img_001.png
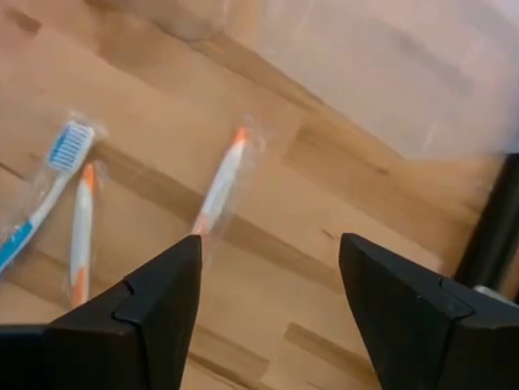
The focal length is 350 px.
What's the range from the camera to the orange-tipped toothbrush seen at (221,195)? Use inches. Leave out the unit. 8.8
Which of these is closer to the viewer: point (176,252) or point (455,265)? point (176,252)
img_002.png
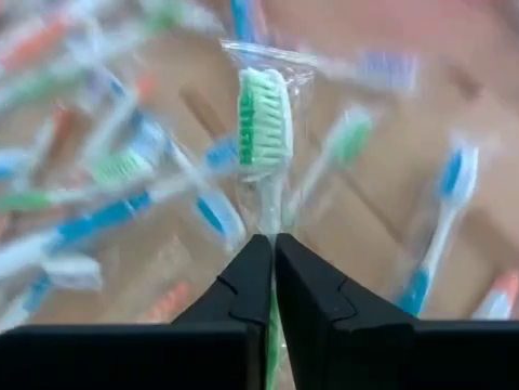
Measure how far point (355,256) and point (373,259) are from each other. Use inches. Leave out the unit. 0.4
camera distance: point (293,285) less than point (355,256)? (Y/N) Y.
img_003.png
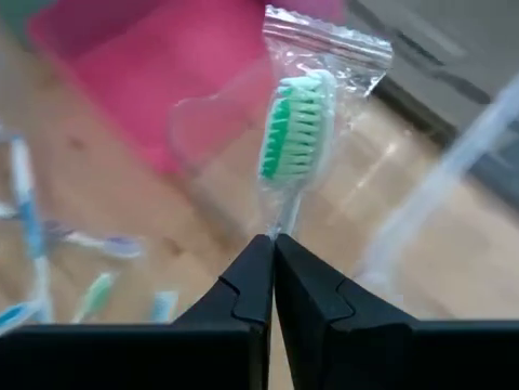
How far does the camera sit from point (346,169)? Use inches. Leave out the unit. 14.4
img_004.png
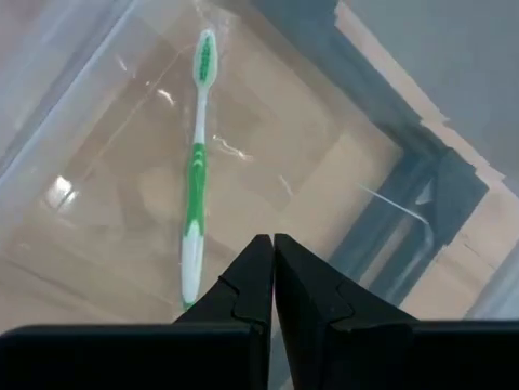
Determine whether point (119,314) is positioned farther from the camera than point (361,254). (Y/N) N.
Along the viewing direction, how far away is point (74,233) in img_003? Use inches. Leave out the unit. 12.1
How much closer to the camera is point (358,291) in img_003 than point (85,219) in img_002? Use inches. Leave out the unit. 4.5
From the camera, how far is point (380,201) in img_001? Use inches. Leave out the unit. 9.7
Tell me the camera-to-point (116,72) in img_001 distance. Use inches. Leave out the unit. 8.5
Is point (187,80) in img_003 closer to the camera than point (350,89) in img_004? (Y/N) N.
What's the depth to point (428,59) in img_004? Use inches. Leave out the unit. 10.8
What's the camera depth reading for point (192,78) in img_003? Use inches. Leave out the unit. 15.0
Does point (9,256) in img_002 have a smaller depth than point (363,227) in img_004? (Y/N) Y.
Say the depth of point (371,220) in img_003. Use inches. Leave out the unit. 13.8
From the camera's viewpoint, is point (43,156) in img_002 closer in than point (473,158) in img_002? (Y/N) N.
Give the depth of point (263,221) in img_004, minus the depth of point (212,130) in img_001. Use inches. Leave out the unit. 1.4
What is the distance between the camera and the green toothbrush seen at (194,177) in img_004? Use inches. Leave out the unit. 9.0
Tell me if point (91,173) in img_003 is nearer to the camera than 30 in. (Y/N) Y.
